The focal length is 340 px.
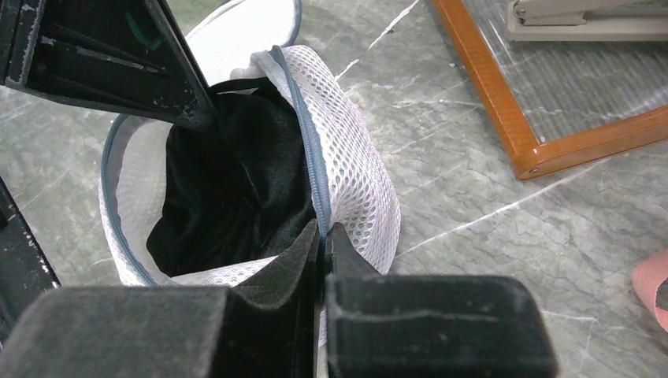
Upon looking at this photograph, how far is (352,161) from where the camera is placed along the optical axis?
0.15 m

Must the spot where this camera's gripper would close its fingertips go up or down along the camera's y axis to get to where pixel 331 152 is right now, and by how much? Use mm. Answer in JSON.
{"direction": "up", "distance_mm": 33}

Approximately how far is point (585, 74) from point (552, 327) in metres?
0.19

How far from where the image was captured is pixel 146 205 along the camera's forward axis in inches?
7.64

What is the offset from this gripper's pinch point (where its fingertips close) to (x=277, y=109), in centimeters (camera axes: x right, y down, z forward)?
(-3.1, -6.4, 5.0)

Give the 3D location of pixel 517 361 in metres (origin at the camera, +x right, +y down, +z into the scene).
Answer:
(0.015, 0.015, 0.029)

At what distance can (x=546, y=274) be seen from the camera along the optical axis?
0.22 meters

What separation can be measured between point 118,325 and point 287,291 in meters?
0.04

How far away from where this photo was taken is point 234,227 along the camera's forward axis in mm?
208

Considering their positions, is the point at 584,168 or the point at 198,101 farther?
the point at 584,168

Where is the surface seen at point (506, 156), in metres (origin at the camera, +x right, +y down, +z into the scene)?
(0.123, -0.023, 0.252)

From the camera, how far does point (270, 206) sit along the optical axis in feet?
0.65

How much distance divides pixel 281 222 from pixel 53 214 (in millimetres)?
258

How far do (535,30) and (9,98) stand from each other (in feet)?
1.72

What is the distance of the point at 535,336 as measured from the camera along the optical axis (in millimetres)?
31

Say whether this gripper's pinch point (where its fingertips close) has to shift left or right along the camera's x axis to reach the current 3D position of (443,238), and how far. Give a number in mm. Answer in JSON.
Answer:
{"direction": "right", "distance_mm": 78}

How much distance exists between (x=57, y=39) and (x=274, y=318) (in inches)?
5.88

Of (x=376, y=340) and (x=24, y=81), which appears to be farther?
(x=24, y=81)

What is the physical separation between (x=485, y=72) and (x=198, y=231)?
0.742ft

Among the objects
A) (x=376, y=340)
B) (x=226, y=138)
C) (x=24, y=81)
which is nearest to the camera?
(x=376, y=340)

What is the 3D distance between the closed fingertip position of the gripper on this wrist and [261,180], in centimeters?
7.0

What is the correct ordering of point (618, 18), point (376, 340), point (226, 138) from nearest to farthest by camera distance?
point (376, 340)
point (226, 138)
point (618, 18)

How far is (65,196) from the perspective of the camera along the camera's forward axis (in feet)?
1.04

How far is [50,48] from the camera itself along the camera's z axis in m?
0.13

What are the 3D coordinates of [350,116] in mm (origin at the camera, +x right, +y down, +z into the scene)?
(5, -36, 174)

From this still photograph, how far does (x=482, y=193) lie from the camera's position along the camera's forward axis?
0.25 meters

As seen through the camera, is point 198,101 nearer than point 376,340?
No
